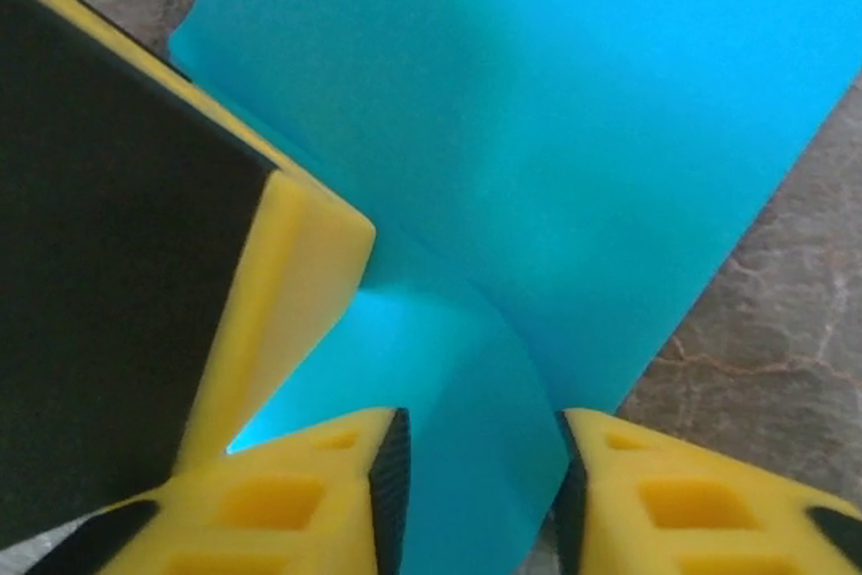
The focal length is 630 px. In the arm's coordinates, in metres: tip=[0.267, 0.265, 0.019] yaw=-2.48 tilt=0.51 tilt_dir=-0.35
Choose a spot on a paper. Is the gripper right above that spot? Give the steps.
Paper: at (604, 61)
Where the gripper would land: (487, 432)
Gap right in the image ≈ 0.017 m
Gap up in the image ≈ 0.055 m
Image right, in the arm's axes = (cos(yaw), sin(yaw)) = (cos(-2.48), sin(-2.48)) = (-0.789, -0.614)
Image up, in the arm's axes = (-sin(yaw), cos(yaw)) = (0.614, -0.789)
Move = gap right × image right + gap up × image up = 0.017 × (-0.789, -0.614) + 0.055 × (0.614, -0.789) = (0.020, -0.054) m
Target = tip + move = (0.267, 0.265) + (0.020, -0.054) = (0.287, 0.211) m
Length of the move = √(0.020² + (-0.054)²) = 0.058 m
Lined up (within 0.02 m)? 0.058 ≥ 0.02, so no
